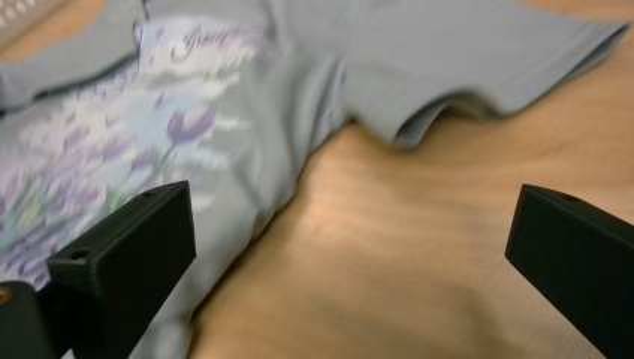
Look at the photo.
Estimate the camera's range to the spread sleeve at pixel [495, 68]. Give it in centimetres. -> 17.2 centimetres from the camera.
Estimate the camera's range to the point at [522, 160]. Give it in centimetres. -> 13.8 centimetres from the camera.
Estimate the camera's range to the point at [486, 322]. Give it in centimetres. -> 10.9 centimetres from the camera.
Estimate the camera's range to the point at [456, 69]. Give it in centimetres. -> 17.8 centimetres from the camera.
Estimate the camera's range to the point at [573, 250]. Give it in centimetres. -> 6.6 centimetres from the camera.
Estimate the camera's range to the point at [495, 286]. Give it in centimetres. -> 11.4 centimetres from the camera.
